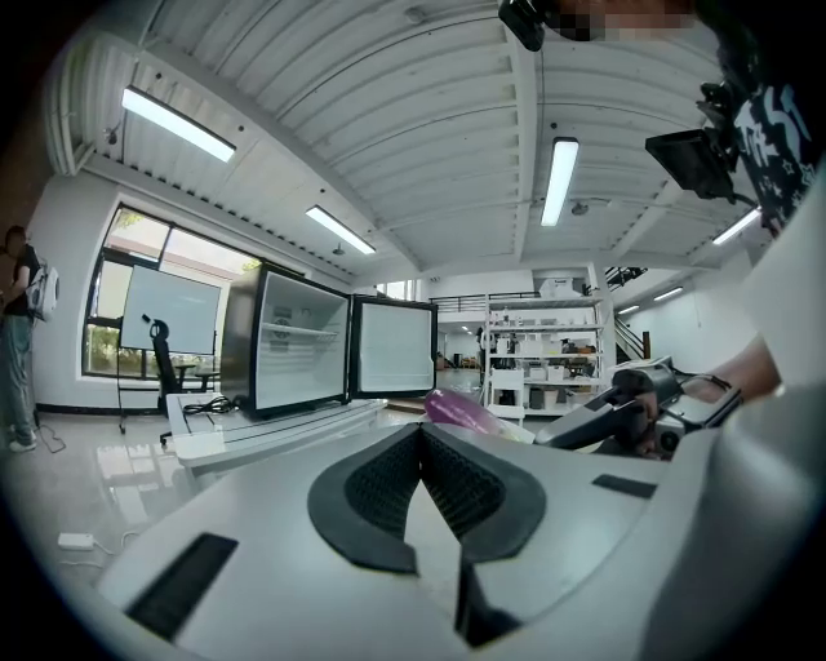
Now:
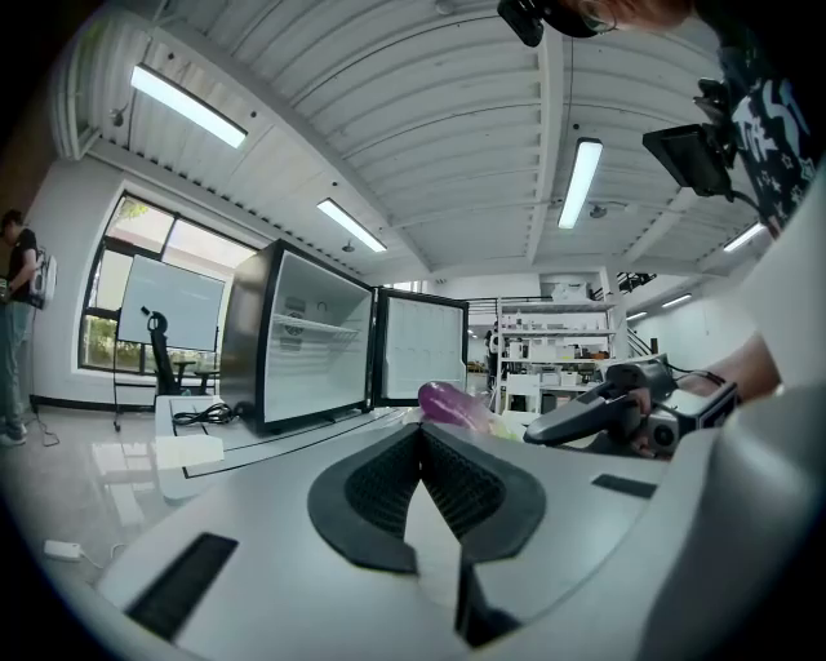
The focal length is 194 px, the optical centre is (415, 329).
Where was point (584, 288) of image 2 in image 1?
[570, 284]
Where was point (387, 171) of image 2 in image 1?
[372, 176]
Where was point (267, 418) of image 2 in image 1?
[259, 406]
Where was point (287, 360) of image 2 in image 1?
[276, 360]
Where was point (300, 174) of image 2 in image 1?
[288, 183]
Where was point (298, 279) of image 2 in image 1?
[283, 292]
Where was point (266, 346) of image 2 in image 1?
[256, 349]
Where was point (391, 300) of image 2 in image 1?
[364, 305]
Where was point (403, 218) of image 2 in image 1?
[390, 221]
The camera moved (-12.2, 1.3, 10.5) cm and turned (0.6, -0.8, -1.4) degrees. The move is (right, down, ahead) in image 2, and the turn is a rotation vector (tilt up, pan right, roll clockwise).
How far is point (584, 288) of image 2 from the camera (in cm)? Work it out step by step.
Match in image 1: (570, 284)
Lens distortion: too large to triangulate
Estimated depth ~ 246.4 cm
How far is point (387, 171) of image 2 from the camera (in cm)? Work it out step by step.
Match in image 1: (372, 176)
Lens distortion: too large to triangulate
Estimated depth ~ 185.0 cm
